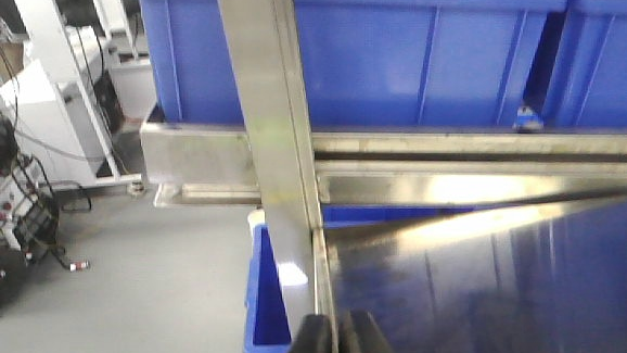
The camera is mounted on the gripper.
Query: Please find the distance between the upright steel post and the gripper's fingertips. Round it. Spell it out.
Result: Forty-five centimetres
